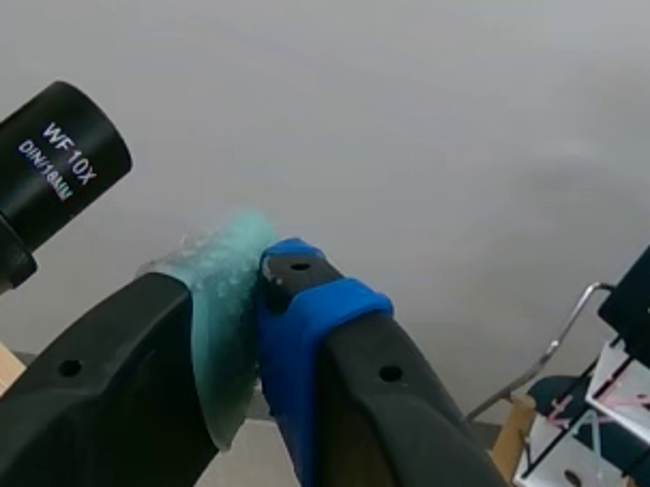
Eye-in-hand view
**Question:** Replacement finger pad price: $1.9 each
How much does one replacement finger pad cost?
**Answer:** $1.9

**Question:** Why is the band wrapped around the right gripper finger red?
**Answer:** The band on the right gripper finger is not red; it is blue.

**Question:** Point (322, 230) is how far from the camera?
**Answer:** 1.4 metres

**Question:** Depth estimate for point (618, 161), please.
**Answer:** 1.3 metres

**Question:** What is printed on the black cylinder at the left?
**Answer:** It has pale lettering that reads WF10X, with a smaller line of text starting with DIN below it.

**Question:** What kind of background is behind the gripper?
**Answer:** Behind the gripper is a plain grey surface, with a bit of furniture at the lower right.

